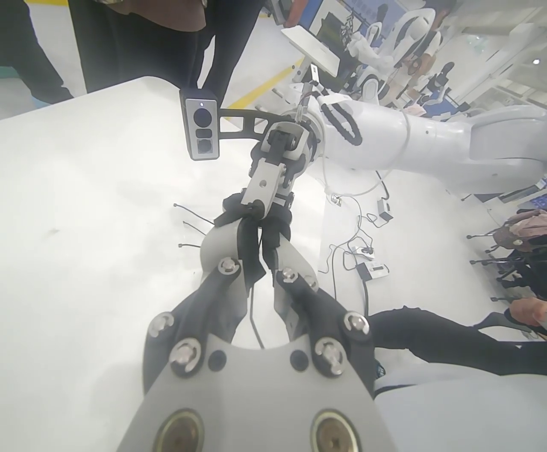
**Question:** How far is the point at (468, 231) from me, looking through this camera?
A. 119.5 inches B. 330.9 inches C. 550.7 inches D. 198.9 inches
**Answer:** A. 119.5 inches

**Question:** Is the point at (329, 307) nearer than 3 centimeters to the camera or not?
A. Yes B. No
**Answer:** B. No

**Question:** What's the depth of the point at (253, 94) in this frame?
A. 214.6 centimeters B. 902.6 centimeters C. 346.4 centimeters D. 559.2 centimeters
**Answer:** A. 214.6 centimeters

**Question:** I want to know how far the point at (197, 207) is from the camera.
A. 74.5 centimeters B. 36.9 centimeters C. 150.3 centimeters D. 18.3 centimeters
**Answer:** B. 36.9 centimeters

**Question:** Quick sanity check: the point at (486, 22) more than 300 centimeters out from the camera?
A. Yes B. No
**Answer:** A. Yes

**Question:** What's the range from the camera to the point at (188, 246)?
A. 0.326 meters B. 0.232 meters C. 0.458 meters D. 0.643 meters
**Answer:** A. 0.326 meters

